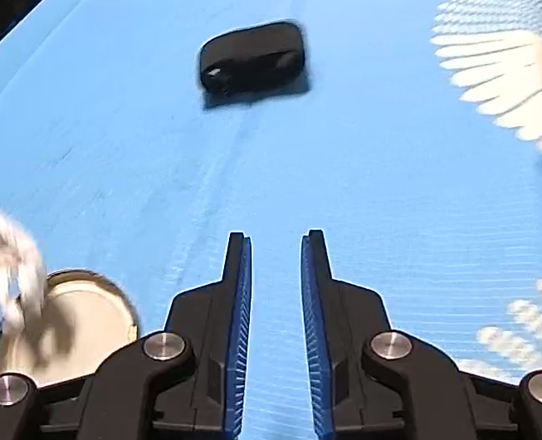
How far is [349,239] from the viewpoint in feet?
0.774

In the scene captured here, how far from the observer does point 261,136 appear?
28.6 cm

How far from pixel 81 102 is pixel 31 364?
191 mm

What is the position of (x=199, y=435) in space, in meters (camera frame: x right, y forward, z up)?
(-0.010, 0.071, -0.032)

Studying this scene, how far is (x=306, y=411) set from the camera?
0.194m

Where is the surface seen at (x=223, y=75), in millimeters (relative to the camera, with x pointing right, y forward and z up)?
(-28, 292, 85)

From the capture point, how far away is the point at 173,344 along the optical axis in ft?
0.268

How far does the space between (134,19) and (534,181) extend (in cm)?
32.9

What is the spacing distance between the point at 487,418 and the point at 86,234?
0.778 ft

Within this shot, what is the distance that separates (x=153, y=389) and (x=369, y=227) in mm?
176

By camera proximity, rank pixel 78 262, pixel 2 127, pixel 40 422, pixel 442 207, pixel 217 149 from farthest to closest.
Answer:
pixel 2 127, pixel 217 149, pixel 78 262, pixel 442 207, pixel 40 422

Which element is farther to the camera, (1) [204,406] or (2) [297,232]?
(2) [297,232]

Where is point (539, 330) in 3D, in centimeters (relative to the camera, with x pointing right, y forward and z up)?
(10.8, 18.5, -4.9)

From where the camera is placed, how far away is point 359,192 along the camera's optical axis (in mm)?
250

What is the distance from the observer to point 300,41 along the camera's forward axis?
11.11 inches

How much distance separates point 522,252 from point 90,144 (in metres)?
0.255

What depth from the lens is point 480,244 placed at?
21.7 cm

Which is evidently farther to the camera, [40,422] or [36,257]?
[36,257]

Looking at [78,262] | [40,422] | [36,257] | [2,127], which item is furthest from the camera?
[2,127]

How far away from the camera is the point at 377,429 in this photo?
70mm

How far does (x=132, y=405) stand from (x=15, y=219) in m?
0.253

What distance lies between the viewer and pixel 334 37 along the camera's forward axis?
0.326m

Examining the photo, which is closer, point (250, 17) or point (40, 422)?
point (40, 422)
